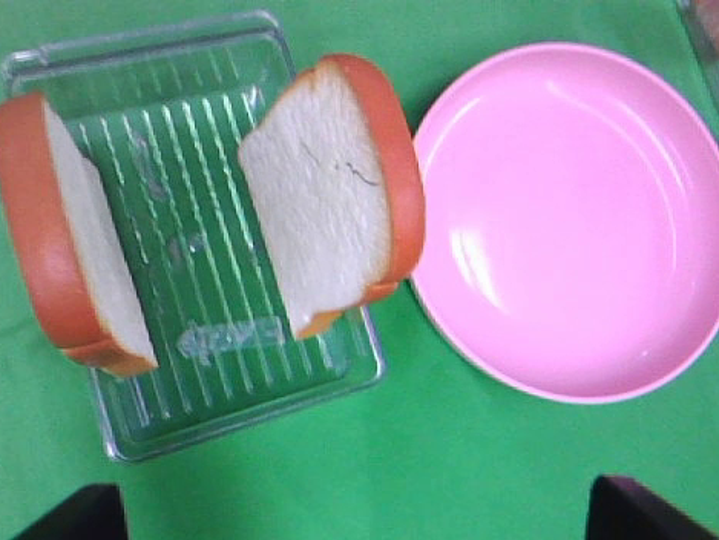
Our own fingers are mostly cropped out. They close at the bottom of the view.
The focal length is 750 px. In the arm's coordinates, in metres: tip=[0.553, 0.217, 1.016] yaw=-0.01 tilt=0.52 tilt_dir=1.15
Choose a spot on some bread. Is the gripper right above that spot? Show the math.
Bread: pixel (328, 161)
Spot straight below the gripper: (219, 452)
Gap right in the picture ~ 0.034 m
Gap up in the picture ~ 0.125 m
Picture right, in the arm's axes = (cos(yaw), sin(yaw)) = (cos(-0.01), sin(-0.01)) = (1.000, -0.010)
Picture up, in the arm's axes = (-sin(yaw), cos(yaw)) = (0.010, 1.000)
Move = gap right * picture right + gap up * picture up = 0.034 * (1.000, -0.010) + 0.125 * (0.010, 1.000) = (0.035, 0.125) m
Target = tip + move = (0.553, 0.217) + (0.035, 0.125) = (0.588, 0.342) m
Length of the move = sqrt(0.035**2 + 0.125**2) = 0.130 m
Lined up (within 0.02 m)? 0.130 >= 0.02, so no
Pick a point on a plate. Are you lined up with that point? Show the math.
Plate: pixel (577, 272)
Spot straight below the gripper: (219, 452)
Gap right in the picture ~ 0.206 m
Gap up in the picture ~ 0.106 m
Picture right, in the arm's axes = (cos(yaw), sin(yaw)) = (cos(-0.01), sin(-0.01)) = (1.000, -0.010)
Picture up, in the arm's axes = (-sin(yaw), cos(yaw)) = (0.010, 1.000)
Move = gap right * picture right + gap up * picture up = 0.206 * (1.000, -0.010) + 0.106 * (0.010, 1.000) = (0.207, 0.104) m
Target = tip + move = (0.553, 0.217) + (0.207, 0.104) = (0.760, 0.321) m
Length of the move = sqrt(0.207**2 + 0.104**2) = 0.232 m
Lined up (within 0.02 m)? 0.232 >= 0.02, so no
